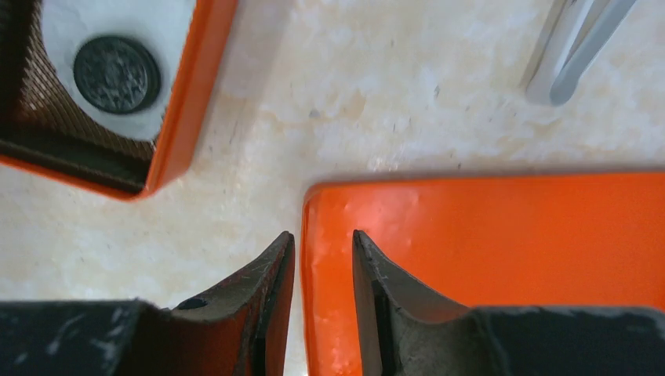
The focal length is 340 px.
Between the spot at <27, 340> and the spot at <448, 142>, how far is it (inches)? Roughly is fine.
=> That's roughly 10 inches.
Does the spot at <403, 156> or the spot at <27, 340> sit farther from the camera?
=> The spot at <403, 156>, it's more distant.
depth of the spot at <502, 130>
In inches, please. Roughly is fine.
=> Maybe 10 inches.
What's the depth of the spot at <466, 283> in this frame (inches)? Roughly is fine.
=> 11 inches or so.
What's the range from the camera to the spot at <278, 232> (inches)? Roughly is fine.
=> It's roughly 10 inches from the lens.
